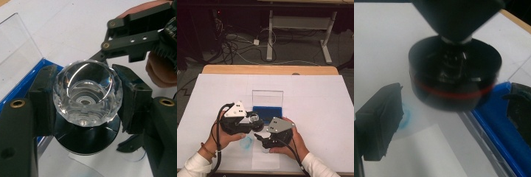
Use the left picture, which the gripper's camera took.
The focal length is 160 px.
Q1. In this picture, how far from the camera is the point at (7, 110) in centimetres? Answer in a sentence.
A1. The camera is 6.9 centimeters from the point at (7, 110).

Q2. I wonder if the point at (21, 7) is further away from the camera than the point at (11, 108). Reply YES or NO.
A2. YES.

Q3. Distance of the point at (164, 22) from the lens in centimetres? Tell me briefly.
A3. Roughly 15.9 centimeters from the viewpoint.

